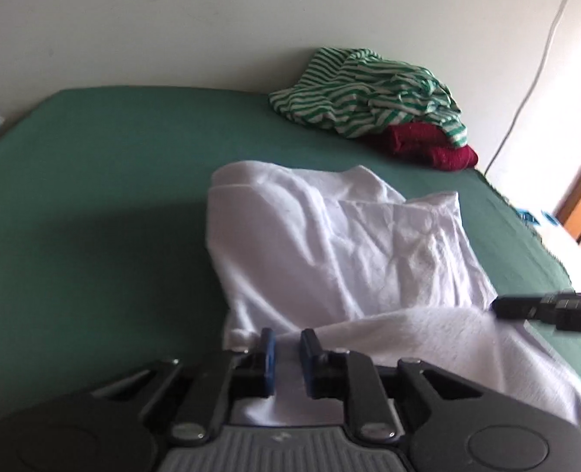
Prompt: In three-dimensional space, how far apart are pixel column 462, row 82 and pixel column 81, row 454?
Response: Approximately 84.0 cm

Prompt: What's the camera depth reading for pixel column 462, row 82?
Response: Approximately 62.2 cm

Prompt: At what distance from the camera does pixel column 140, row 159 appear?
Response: Approximately 29.6 cm

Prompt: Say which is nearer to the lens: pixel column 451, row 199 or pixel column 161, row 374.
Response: Pixel column 161, row 374

